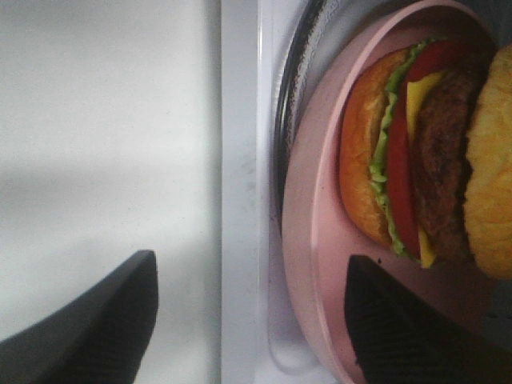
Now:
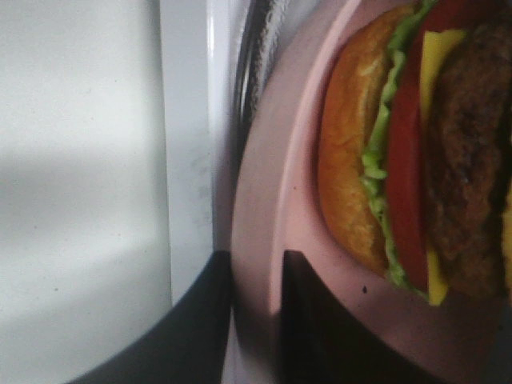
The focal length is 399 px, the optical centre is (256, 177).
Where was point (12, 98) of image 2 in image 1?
[120, 117]
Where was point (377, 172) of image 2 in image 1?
[380, 177]
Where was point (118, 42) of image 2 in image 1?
[190, 75]
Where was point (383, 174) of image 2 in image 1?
[384, 179]
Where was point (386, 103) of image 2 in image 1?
[384, 130]
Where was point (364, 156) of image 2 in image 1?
[371, 166]
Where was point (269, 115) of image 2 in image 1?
[301, 135]
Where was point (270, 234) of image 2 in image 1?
[301, 215]
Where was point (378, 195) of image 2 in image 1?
[381, 193]
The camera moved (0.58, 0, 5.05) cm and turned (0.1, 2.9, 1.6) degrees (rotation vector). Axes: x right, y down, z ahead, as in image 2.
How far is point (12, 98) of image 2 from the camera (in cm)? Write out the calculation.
Match in image 1: (120, 117)
Lens distortion: small
Without the rotation = (120, 117) rotated by (-0.1, -2.9, -1.6) degrees = (95, 121)
Parallax in x = 95 - 12 = 83 px
Pixels from centre = 95 - 256 = -161 px
Depth = (focal length * move right - pixels from centre * move ahead) / parallax = (399 * 0.58 - (-161) * 5.05) / 83 = (231.42 - (-813.05)) / 83 = 1044.47 / 83 = 12.6 cm
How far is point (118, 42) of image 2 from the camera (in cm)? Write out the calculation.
Match in image 1: (190, 75)
Lens distortion: small
Without the rotation = (190, 75) rotated by (-0.1, -2.9, -1.6) degrees = (166, 77)
Parallax in x = 166 - 118 = 48 px
Pixels from centre = 166 - 256 = -90 px
Depth = (focal length * move right - pixels from centre * move ahead) / parallax = (399 * 0.58 - (-90) * 5.05) / 48 = (231.42 - (-454.5)) / 48 = 685.92 / 48 = 14.3 cm
